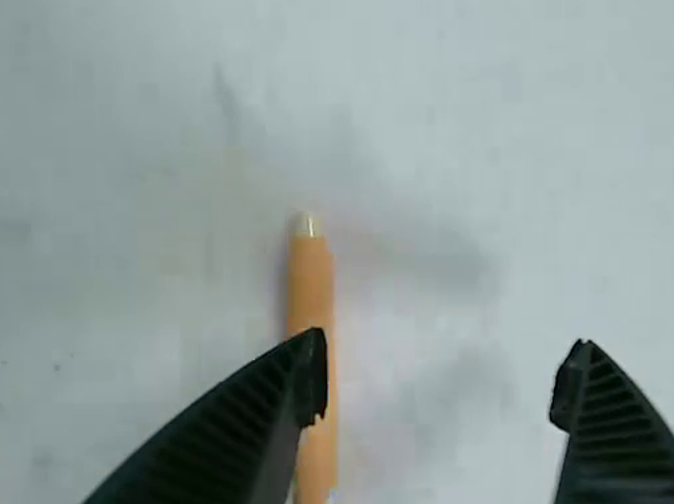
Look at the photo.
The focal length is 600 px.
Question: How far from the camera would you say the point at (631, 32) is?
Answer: 5.6 in

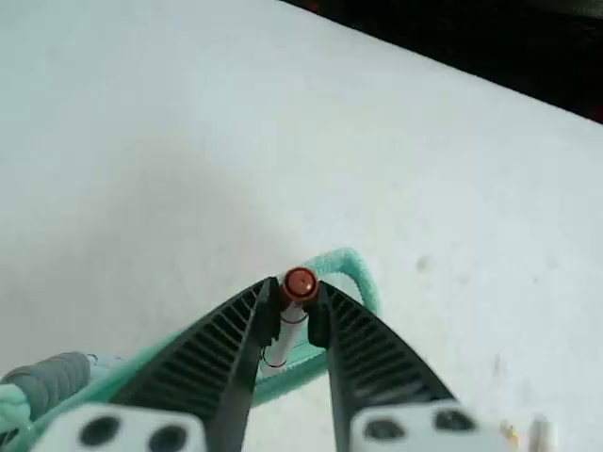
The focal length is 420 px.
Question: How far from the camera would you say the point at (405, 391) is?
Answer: 3.5 in

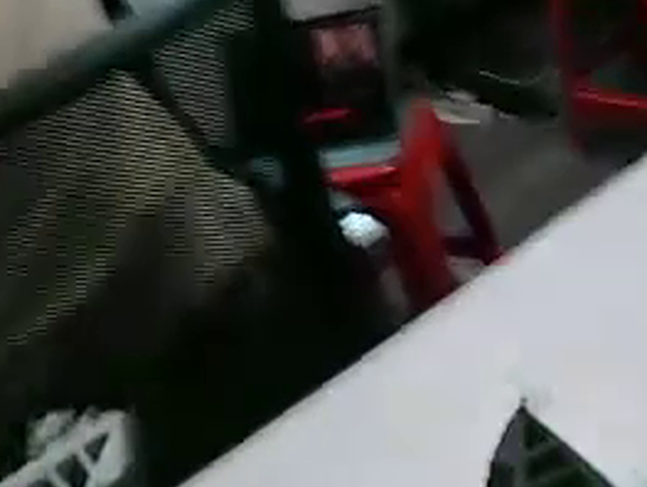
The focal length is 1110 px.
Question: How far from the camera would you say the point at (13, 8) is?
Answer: 31.3 in

